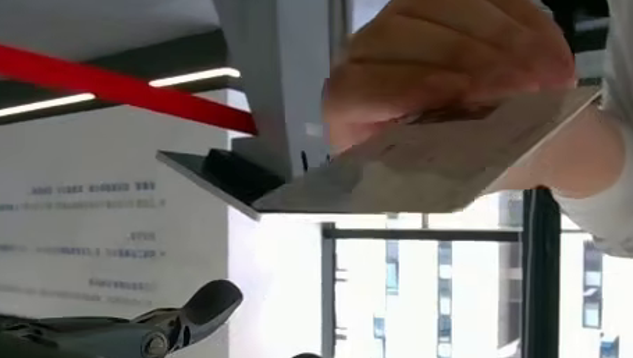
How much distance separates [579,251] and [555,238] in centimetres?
17.2

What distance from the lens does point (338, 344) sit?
4192 mm

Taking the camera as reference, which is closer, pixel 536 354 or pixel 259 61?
pixel 259 61

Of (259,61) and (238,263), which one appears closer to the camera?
(259,61)

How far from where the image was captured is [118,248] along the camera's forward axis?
3631 millimetres

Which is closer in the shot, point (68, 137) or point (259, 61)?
point (259, 61)

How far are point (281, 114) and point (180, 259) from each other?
2.29 m

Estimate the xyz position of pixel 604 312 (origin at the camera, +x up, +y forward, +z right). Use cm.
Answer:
(-74.9, 333.2, 160.6)

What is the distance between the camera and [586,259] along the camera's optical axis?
134.38 inches

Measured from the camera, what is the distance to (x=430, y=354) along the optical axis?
152.78 inches

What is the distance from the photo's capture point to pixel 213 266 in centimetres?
326.6

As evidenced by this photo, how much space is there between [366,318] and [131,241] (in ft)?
5.48

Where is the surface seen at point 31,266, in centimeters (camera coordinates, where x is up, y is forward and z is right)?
(-60.9, 405.4, -199.0)

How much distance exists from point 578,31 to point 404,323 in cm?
310.5

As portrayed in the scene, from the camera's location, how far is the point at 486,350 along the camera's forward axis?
3711 millimetres

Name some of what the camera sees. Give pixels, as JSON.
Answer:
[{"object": "ID card", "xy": [430, 156]}]

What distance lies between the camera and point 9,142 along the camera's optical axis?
423.5cm

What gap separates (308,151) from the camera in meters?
1.33
